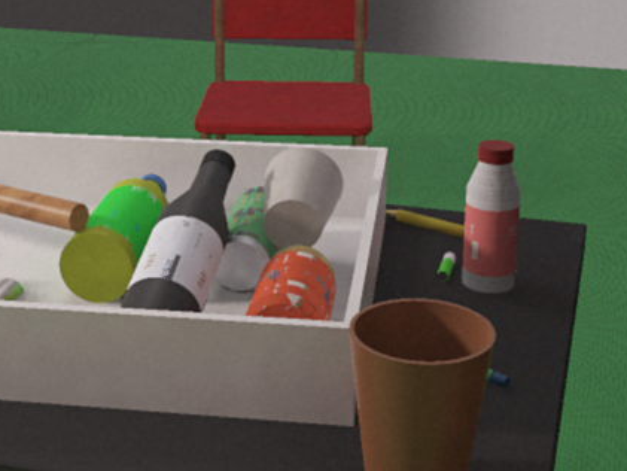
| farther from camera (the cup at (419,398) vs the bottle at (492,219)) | bottle |
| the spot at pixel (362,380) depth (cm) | 73 |
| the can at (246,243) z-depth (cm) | 102 |
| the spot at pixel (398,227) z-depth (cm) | 120 |
